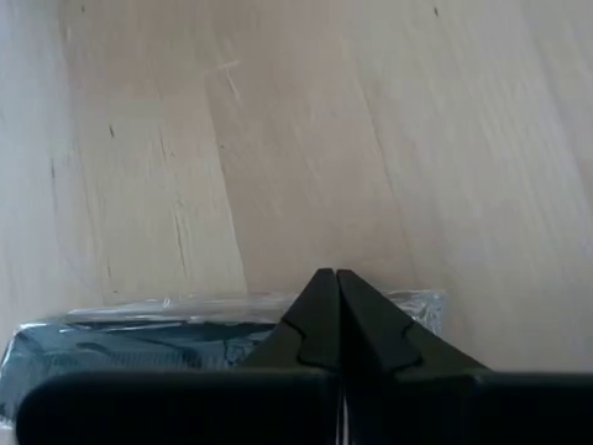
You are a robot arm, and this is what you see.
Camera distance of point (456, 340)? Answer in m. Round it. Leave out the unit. 0.10
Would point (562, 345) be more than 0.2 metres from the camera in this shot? No.
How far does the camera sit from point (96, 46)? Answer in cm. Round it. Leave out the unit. 12
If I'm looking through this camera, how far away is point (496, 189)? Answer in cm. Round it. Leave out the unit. 10
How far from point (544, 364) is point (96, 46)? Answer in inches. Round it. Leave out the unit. 6
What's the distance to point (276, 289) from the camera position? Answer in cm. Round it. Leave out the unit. 11
